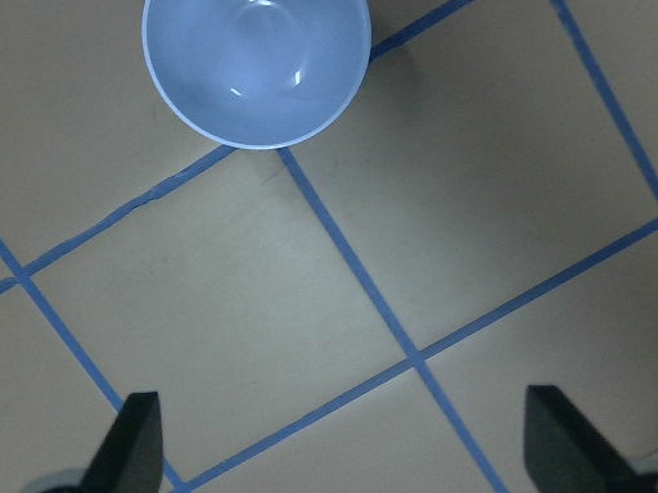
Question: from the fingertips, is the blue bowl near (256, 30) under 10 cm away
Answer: No

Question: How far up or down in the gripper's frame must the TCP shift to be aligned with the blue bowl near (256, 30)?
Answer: Up: 14.5 cm

